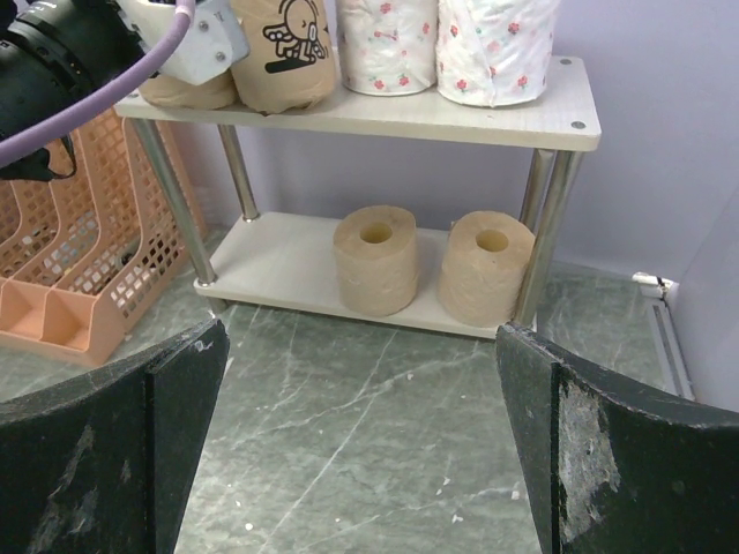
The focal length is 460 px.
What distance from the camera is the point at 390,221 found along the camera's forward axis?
600mm

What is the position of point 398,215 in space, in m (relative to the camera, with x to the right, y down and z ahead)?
(0.028, -0.078, 0.606)

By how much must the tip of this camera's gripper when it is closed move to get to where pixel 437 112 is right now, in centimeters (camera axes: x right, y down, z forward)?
(6.0, -17.2, 28.6)

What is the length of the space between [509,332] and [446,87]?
0.373 metres

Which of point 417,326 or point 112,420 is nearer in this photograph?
point 112,420

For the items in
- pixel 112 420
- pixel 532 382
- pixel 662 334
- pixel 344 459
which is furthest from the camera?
pixel 662 334

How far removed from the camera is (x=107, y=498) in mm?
85

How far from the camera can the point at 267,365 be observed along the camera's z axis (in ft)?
2.135

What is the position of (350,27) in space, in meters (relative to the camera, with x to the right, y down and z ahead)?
(-0.027, -0.236, 0.432)

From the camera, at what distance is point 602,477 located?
77 millimetres

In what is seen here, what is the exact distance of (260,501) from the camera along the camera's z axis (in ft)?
1.694

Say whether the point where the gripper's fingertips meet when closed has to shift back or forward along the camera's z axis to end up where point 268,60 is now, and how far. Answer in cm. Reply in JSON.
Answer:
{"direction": "forward", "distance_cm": 24.8}

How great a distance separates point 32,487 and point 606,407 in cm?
9.1

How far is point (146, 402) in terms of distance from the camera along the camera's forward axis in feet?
0.324

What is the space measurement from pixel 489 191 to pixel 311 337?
1.193 ft

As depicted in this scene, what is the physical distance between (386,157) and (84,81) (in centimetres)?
49.0

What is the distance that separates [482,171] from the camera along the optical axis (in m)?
0.708

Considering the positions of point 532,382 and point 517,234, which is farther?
point 517,234

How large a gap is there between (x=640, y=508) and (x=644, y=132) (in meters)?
0.669

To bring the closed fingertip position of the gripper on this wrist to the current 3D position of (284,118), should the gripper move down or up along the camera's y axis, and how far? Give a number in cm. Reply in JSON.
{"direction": "up", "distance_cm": 16.9}

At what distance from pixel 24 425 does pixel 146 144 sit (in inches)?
21.09

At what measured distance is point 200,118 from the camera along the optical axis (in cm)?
46.9

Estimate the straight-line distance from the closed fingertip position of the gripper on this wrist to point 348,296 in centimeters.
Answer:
47.4

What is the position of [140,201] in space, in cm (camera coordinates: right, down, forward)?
(-37.1, -11.3, 70.2)

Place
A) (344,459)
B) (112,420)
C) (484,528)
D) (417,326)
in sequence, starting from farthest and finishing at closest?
(417,326), (344,459), (484,528), (112,420)

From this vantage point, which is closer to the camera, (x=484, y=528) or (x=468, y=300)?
(x=484, y=528)

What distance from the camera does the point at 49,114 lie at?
0.271 meters
